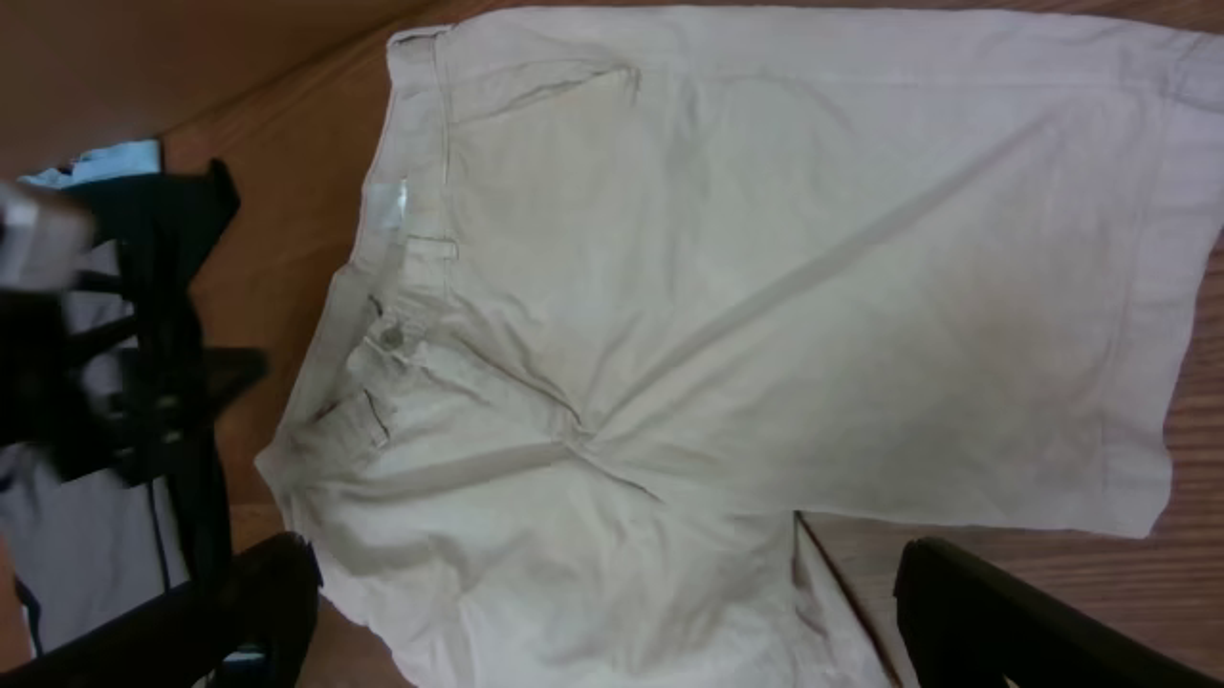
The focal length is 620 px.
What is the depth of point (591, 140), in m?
0.438
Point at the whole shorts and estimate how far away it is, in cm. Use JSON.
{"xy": [765, 325], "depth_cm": 39.3}
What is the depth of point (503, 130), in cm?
46.7
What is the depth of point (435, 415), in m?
0.494
